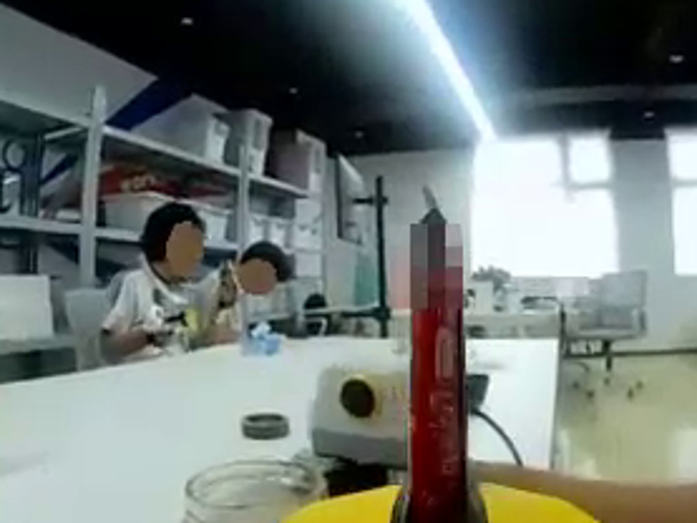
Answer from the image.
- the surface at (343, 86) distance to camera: 4233 mm
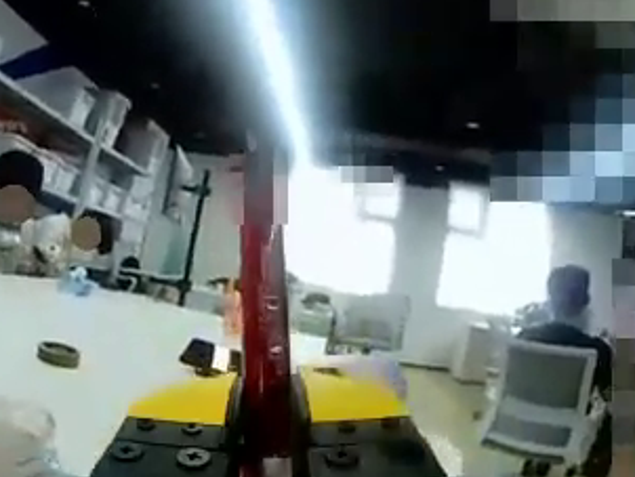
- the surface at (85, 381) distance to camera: 629 mm
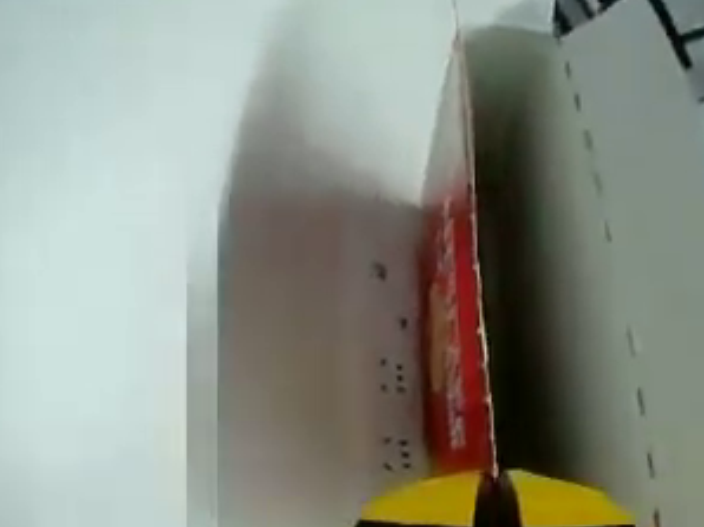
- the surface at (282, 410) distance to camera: 212 mm
